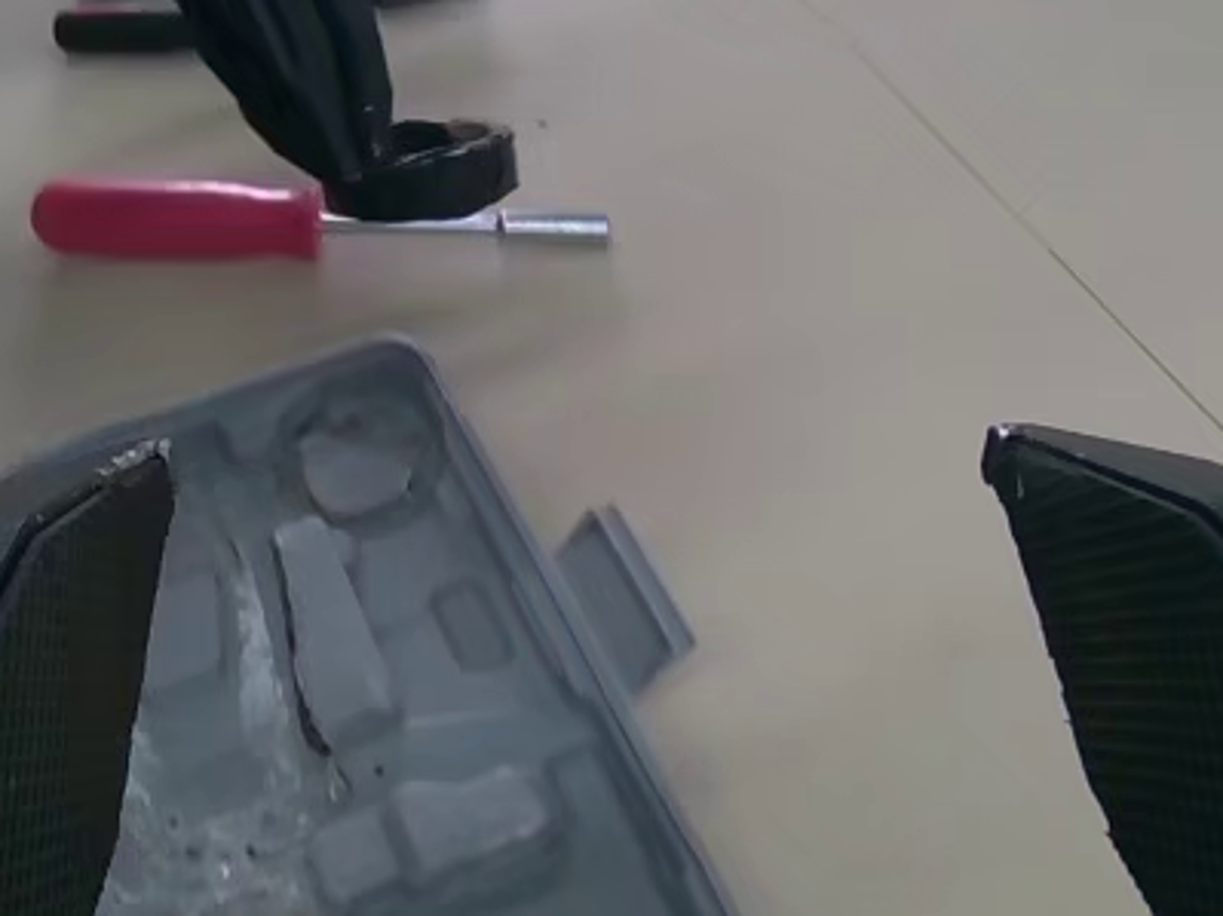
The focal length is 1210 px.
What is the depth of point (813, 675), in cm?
27.9
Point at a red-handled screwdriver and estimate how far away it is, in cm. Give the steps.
Location: (81, 212)
Edge pixels: (32, 213), (604, 241)
Span in pixels = sqrt((604 - 32)^2 + (241 - 213)^2) = 573 px
Real span: about 17.0 cm
Depth = focal length * real span / span in pixels = 1210 * 17.0 / 573 = 35.9 cm
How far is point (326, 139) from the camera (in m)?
0.256
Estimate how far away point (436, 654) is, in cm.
27.8
